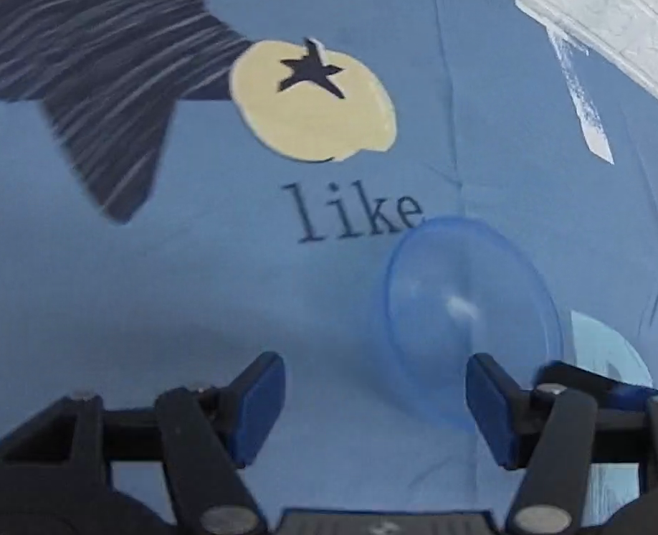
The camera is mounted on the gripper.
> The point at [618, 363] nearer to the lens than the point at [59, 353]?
Nope
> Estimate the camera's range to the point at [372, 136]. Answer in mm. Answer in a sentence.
Looking through the camera, the point at [372, 136] is about 312 mm away.
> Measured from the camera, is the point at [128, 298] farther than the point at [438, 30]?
Nope
